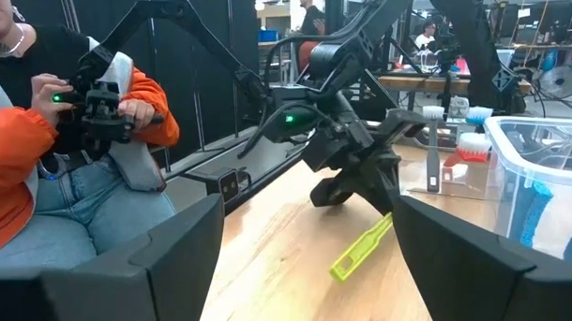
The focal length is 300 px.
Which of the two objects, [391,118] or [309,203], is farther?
[309,203]

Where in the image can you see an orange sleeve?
(37,135)

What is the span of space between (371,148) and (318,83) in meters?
0.11

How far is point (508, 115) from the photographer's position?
0.62 m

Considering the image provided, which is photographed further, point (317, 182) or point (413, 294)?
point (317, 182)

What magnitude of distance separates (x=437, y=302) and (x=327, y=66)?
0.35 meters

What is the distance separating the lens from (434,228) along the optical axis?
0.267ft

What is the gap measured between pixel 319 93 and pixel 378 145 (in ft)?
0.33

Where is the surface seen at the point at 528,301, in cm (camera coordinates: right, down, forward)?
(4.4, 2.6, 5.5)

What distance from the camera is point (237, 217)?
17.94 inches

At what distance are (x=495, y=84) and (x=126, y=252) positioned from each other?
2.422 feet

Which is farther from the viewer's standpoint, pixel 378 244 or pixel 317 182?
pixel 317 182

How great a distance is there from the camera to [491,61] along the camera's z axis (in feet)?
1.97

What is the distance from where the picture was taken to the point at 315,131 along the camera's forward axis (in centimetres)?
40.8

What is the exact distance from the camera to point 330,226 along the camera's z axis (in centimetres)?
42.6

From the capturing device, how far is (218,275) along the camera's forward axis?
1.120ft

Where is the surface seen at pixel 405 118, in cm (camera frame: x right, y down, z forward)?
(14.6, -5.1, 37.3)

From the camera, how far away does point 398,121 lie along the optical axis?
0.37 meters
